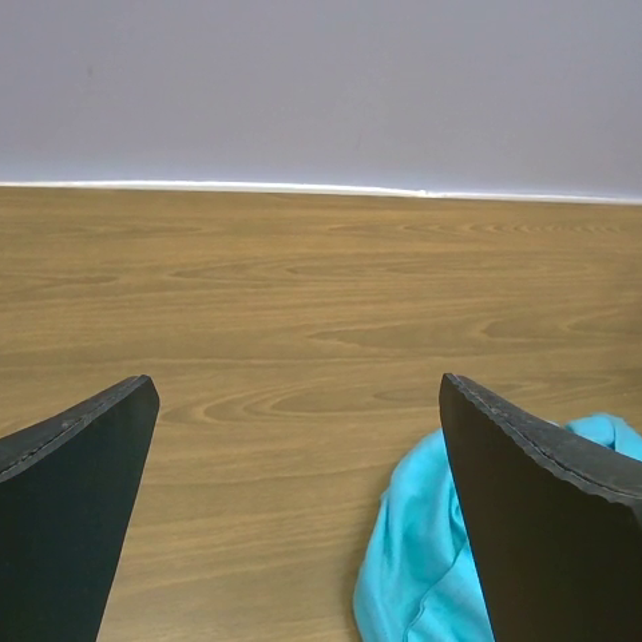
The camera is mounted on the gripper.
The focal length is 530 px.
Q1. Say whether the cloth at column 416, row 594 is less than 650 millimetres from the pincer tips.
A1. Yes

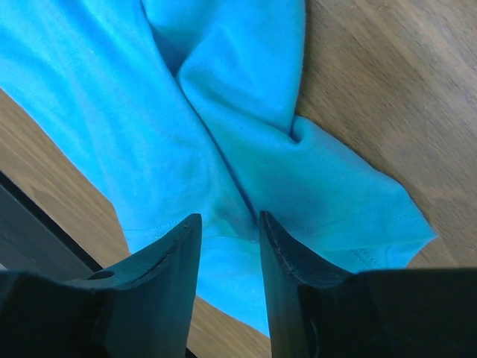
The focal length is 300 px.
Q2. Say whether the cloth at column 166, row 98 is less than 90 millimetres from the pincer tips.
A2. Yes

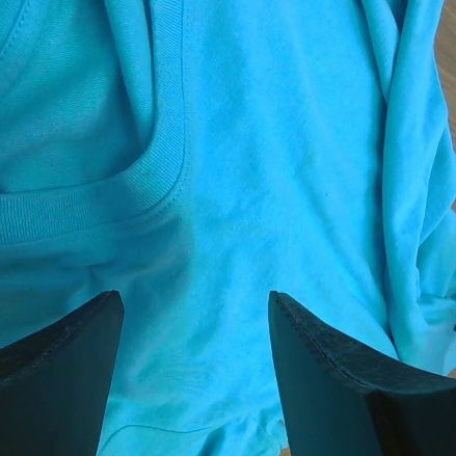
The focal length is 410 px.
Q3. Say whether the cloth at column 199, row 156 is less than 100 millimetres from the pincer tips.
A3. Yes

